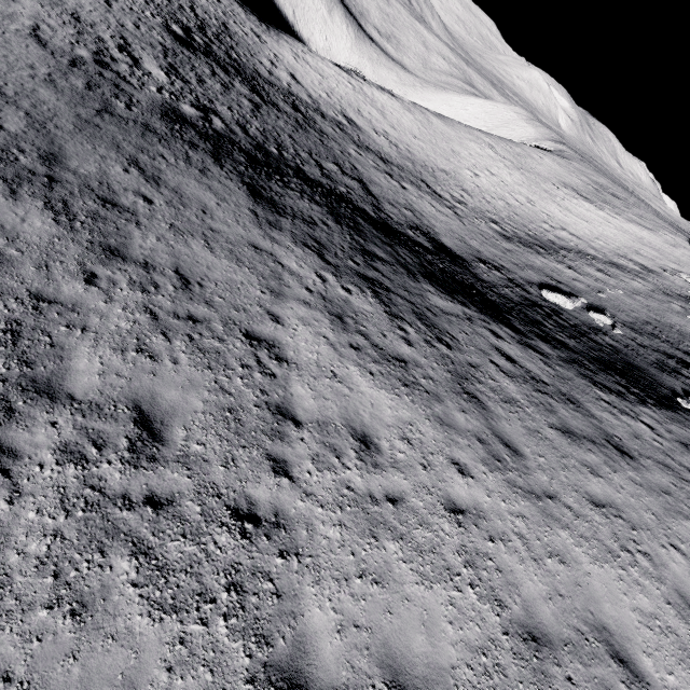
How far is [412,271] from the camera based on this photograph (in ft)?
49.2

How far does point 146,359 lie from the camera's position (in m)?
6.88

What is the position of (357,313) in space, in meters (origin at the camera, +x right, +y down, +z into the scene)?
(0.39, -1.00, 10.85)

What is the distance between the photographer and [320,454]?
695 cm

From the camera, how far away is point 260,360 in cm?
805

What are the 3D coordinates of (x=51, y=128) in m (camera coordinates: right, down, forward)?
(-8.99, -6.62, 10.56)

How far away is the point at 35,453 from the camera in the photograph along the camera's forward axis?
5164mm

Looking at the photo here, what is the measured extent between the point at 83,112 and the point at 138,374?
11.4 m

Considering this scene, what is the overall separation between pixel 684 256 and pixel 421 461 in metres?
46.7

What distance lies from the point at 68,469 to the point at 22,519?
746mm

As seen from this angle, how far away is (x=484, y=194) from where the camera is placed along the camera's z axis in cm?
3366

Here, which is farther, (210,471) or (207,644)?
(210,471)

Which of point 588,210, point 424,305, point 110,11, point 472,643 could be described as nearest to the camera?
point 472,643

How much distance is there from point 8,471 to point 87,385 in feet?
5.40

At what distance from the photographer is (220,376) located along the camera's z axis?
7297mm

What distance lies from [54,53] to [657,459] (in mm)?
26176

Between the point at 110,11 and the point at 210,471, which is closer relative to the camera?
the point at 210,471

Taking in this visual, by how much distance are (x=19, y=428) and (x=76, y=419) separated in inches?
26.8

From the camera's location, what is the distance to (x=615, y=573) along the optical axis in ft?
23.7

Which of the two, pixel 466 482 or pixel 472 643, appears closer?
pixel 472 643

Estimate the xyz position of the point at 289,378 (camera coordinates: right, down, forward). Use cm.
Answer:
(-129, 79, 803)

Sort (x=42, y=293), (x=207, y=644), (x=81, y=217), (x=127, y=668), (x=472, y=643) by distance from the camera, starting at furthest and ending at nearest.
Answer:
(x=81, y=217) → (x=42, y=293) → (x=472, y=643) → (x=207, y=644) → (x=127, y=668)

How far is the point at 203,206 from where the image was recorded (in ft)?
37.9
